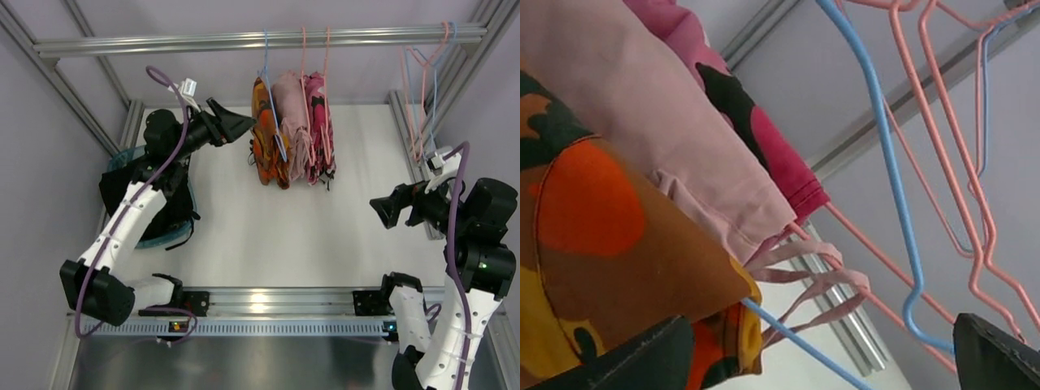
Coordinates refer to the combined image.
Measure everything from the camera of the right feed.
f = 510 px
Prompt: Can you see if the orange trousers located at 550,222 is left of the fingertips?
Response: yes

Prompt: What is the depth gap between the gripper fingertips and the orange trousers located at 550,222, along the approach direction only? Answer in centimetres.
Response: 8.2 cm

